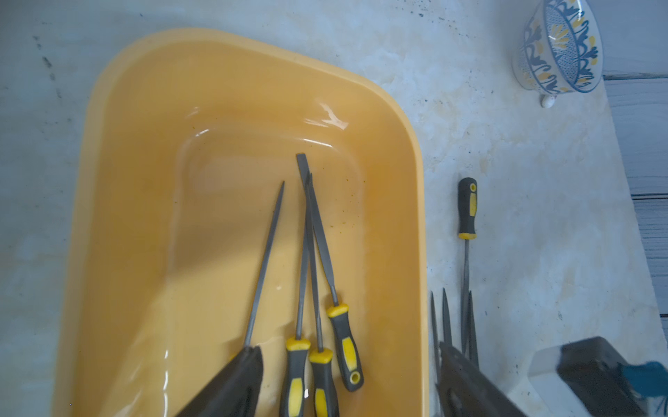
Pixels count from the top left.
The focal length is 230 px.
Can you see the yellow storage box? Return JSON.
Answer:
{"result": true}
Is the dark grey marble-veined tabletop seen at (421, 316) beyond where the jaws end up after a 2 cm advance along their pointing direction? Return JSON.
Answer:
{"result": null}
